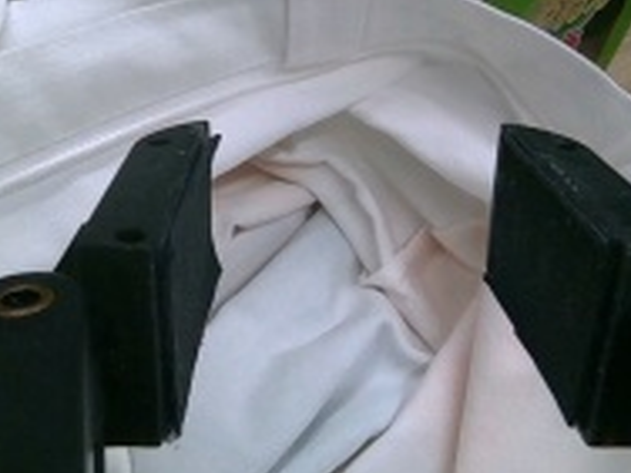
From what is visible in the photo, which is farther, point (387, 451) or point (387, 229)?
point (387, 229)

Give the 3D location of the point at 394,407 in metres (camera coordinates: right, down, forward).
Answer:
(0.024, 0.052, 0.227)

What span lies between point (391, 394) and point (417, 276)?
47 millimetres

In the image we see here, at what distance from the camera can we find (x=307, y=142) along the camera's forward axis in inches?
9.79

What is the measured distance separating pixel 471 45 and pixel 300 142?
0.065 m

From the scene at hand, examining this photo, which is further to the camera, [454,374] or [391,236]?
[391,236]

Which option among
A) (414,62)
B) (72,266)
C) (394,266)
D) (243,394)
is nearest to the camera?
(72,266)

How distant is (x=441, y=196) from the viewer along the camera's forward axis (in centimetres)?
25.1

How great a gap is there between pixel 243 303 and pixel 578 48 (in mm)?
186

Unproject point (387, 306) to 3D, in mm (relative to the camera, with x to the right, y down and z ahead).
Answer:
(25, 24, 253)

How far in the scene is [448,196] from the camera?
0.817 feet

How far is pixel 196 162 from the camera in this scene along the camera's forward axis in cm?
10.0

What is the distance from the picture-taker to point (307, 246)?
0.840 ft

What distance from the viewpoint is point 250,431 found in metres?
0.200

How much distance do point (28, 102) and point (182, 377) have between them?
116 millimetres

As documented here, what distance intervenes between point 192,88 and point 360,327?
9.5 cm

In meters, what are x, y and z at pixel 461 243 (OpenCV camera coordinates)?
(0.051, 0.002, 0.259)

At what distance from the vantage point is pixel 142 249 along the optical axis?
0.255 ft

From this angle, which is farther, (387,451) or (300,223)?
(300,223)

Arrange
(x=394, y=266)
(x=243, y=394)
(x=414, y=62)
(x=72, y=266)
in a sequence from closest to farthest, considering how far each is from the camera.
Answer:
(x=72, y=266), (x=243, y=394), (x=414, y=62), (x=394, y=266)

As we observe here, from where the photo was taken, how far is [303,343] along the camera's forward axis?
0.234 meters

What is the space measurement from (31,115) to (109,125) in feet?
0.072

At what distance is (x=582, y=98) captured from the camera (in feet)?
0.709
